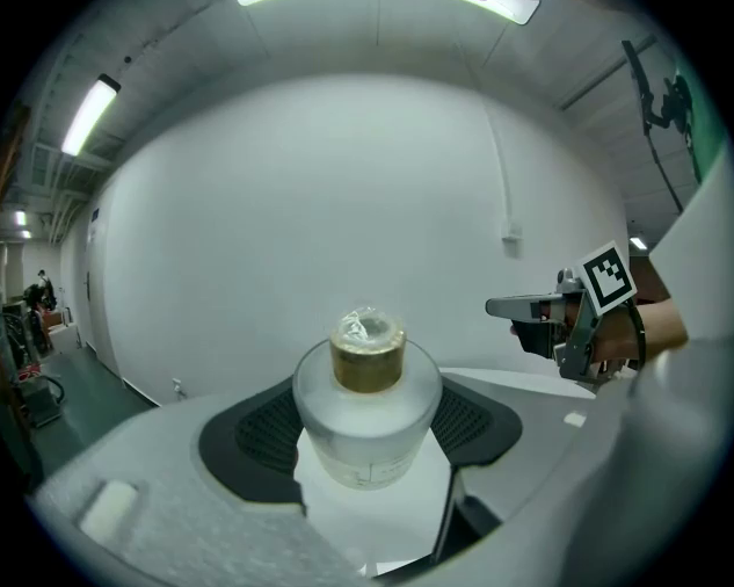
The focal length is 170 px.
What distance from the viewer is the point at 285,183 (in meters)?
0.587

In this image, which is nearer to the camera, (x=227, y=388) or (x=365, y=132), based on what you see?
(x=365, y=132)

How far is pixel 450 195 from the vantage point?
1.964 feet

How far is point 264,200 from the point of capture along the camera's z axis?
0.591 meters

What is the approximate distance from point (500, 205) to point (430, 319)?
1.919 ft

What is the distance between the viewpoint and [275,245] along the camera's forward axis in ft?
2.004

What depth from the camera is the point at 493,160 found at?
578 millimetres

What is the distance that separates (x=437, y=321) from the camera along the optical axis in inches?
25.34

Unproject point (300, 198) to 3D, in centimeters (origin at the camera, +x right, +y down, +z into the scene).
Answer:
(-25.2, -36.0, 59.5)

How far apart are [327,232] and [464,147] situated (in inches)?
27.84

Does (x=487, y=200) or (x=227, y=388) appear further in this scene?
(x=227, y=388)

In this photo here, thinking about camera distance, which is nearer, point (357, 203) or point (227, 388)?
point (357, 203)

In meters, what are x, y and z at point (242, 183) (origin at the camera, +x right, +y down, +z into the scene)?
(-0.529, -0.467, 0.580)

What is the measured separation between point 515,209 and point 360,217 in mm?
702

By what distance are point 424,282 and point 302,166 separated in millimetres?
665

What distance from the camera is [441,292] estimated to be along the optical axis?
0.635 m

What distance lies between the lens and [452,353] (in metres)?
0.652

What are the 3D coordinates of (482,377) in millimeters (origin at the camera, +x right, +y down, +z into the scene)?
(445, 325, 564)

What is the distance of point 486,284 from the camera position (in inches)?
24.90

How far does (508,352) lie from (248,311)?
3.763 ft

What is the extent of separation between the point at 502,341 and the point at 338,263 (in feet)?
2.553
